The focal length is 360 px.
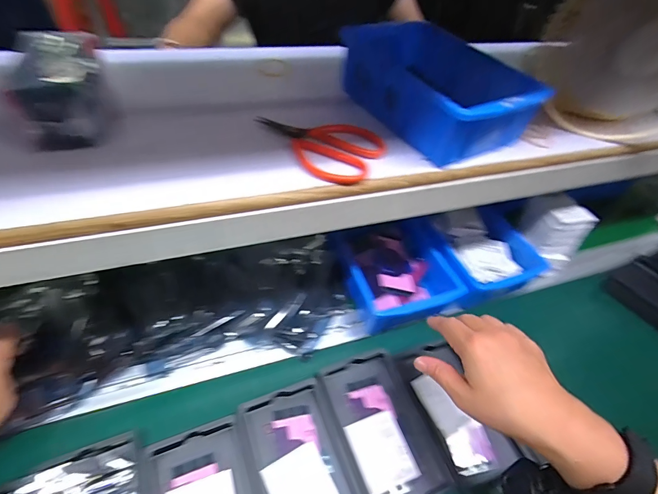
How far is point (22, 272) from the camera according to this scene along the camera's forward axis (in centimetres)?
41.8

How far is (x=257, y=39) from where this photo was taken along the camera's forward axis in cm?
91.0

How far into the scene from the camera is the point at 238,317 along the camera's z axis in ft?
1.494

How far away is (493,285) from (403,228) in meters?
0.152

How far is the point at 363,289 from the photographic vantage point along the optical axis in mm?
455

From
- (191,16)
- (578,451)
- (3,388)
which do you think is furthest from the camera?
(191,16)

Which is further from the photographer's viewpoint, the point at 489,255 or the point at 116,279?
the point at 489,255

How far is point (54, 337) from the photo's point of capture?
0.396m

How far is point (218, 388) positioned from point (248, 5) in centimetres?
85.4

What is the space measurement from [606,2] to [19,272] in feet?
2.642

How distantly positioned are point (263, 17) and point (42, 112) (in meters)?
0.756

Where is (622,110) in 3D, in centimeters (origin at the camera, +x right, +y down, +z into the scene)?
(37.1, -17.2, 46.0)

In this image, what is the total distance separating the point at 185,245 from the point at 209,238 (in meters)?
0.038

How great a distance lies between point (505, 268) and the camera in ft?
1.811

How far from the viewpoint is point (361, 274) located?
0.464 meters

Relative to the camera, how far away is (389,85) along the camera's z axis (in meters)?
0.368

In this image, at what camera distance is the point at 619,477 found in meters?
0.259

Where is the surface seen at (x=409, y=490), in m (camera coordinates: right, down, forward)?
(0.081, 0.247, 0.368)

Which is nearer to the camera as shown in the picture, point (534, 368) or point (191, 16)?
point (534, 368)

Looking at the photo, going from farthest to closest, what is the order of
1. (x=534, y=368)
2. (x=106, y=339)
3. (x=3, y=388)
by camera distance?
1. (x=106, y=339)
2. (x=3, y=388)
3. (x=534, y=368)

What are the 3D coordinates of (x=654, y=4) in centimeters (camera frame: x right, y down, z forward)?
(35.4, -26.3, 39.5)

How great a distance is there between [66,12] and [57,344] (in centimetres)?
229.2

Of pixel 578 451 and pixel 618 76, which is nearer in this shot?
pixel 578 451
